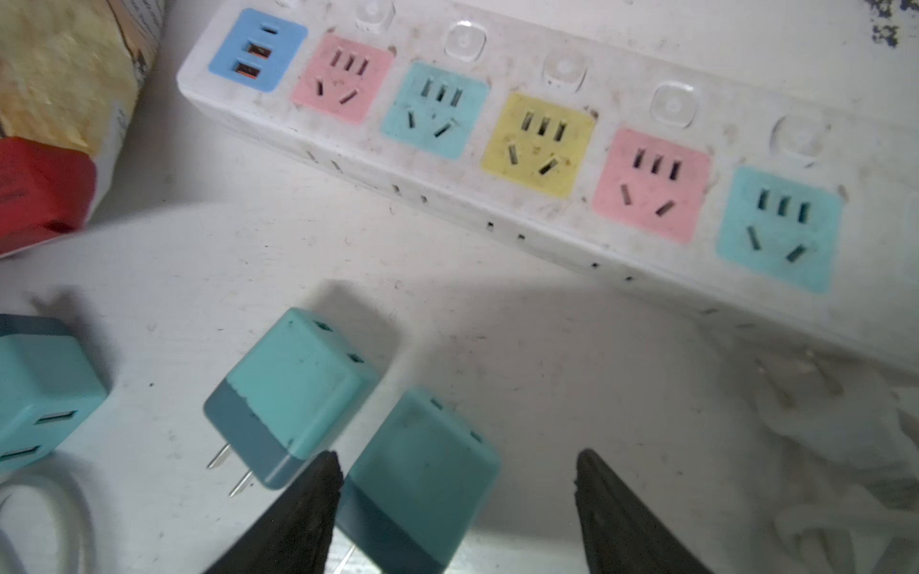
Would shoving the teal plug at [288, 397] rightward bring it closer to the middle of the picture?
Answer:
yes
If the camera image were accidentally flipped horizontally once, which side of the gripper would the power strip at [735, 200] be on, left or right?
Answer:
left
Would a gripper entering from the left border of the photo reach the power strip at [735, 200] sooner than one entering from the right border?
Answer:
no
